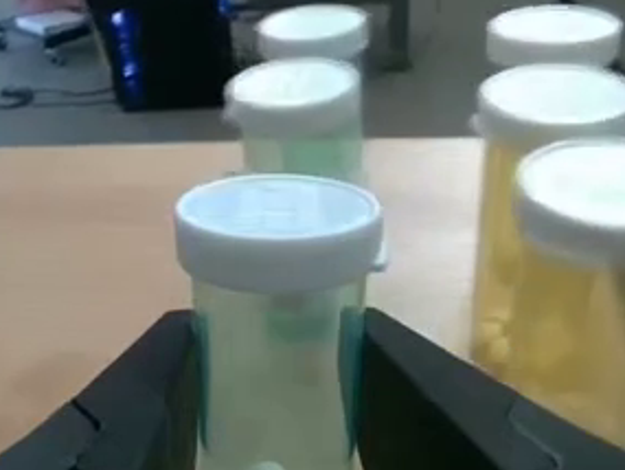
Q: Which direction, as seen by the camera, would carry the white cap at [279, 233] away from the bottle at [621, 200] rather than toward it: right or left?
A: left
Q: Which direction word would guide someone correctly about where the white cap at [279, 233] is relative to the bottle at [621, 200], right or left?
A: left
